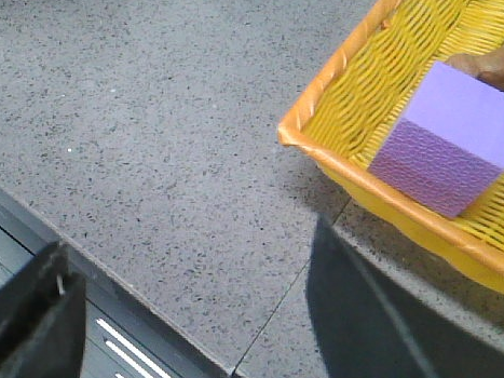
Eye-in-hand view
Query: The yellow basket at x=450, y=5, left of the hand or right of it? Reply in plain English.
Result: I'm going with right.
Query: If the gripper moves 200 millimetres in the direction it points, is it still short of the yellow basket at x=450, y=5, or not? (Y/N)
Result: Y
Query: need to line the fingers up with the purple sponge block at x=450, y=143, which way, left or right? Reply in plain English.
Result: Right, judging by the image.
Query: What is the depth gap between the gripper fingertips and the purple sponge block at x=450, y=143, along the approach direction only? Reply in plain English.
Result: Close to 180 millimetres.
Query: I'm the arm. In my wrist camera, how far is the yellow basket at x=450, y=5 above or below where I'm pointing? Reply in plain English.
Result: That's 12 millimetres up, gripper frame.
